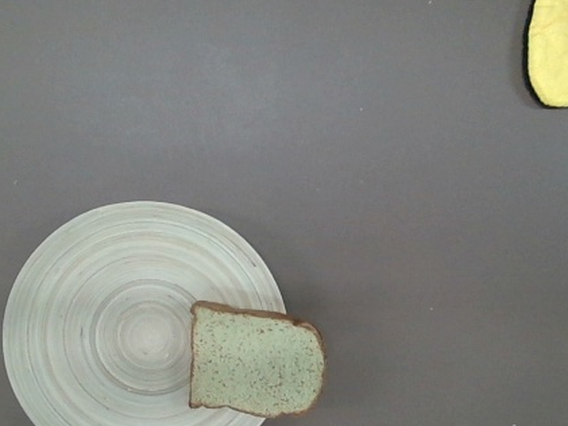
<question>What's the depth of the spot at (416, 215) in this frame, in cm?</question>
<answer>59.0cm</answer>
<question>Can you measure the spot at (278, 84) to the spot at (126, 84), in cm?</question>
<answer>15.8cm</answer>
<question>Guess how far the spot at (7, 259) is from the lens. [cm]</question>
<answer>53.5cm</answer>
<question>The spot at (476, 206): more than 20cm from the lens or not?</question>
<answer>yes</answer>
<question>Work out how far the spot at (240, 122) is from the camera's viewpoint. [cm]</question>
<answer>55.8cm</answer>
